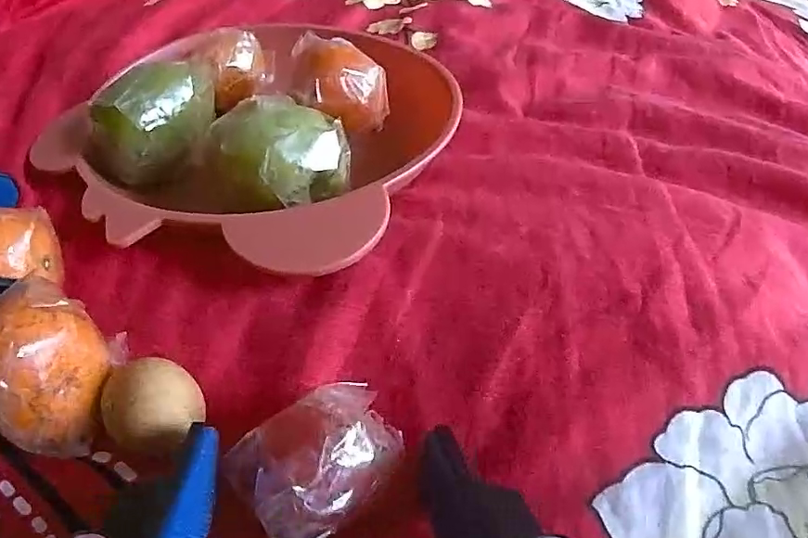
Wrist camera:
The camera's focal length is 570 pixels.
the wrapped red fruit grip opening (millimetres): 32
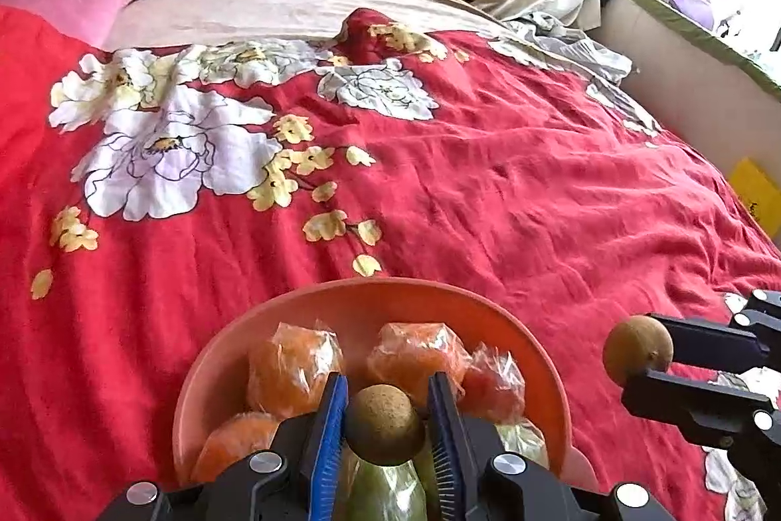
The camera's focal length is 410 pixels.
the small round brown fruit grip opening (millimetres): 21
